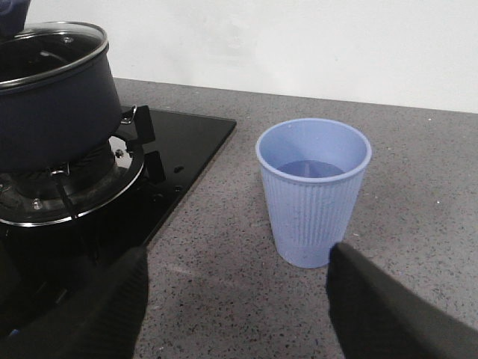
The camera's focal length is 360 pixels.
From the tips of the fingers, how far forward along the approach axis is the light blue ribbed cup at 314,191? Use centimeters.
Counting only the direction the gripper points, the light blue ribbed cup at 314,191 is ahead of the jaw tips by 12.4 cm.
Should the TCP slide left or right to align with the light blue ribbed cup at 314,191?
Horizontally, the light blue ribbed cup at 314,191 is offset from the gripper to the right.
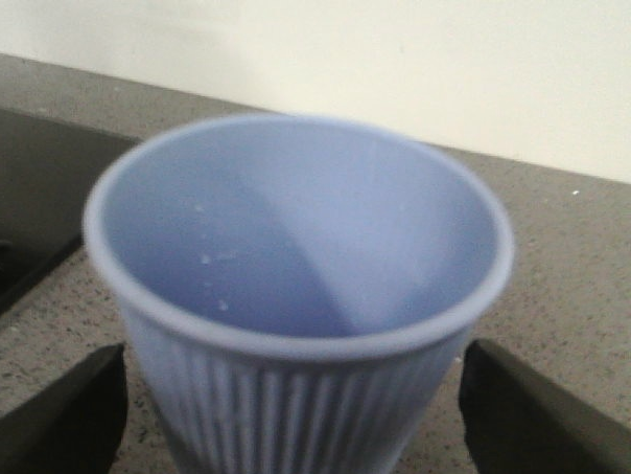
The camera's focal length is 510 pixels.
From the tips of the fingers, how far forward along the approach axis is the light blue ribbed plastic cup at 297,305? Use centimeters.
Counting only the direction the gripper points, the light blue ribbed plastic cup at 297,305 is ahead of the jaw tips by 3.2 cm.
